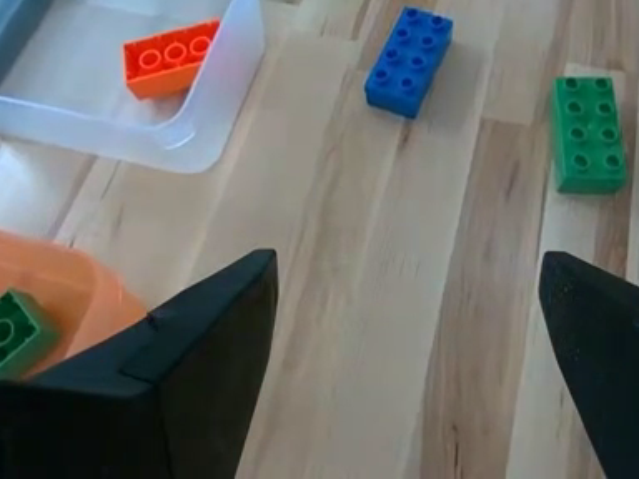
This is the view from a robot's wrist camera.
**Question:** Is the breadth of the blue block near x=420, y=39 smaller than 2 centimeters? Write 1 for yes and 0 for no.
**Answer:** 0

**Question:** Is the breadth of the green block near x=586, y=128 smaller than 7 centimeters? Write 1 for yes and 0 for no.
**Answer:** 1

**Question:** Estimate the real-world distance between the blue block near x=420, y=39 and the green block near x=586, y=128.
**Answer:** Approximately 11 centimeters.

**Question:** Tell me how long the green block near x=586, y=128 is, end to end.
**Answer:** Approximately 6 centimeters.

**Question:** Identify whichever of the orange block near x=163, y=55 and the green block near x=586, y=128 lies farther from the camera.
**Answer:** The orange block.

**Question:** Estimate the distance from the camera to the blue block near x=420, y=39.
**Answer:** Approximately 32 centimeters.

